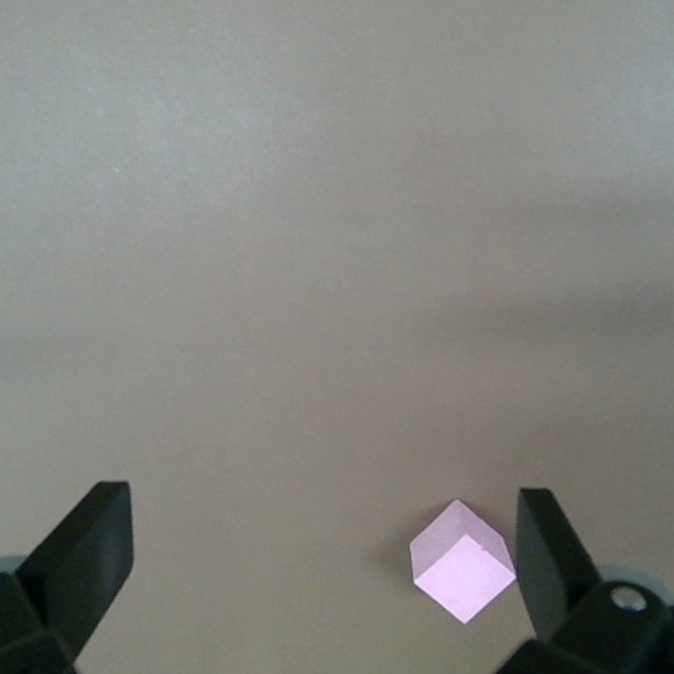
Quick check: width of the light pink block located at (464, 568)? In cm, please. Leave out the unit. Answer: 7.9
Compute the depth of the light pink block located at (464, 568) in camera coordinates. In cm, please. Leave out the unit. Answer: 54.6
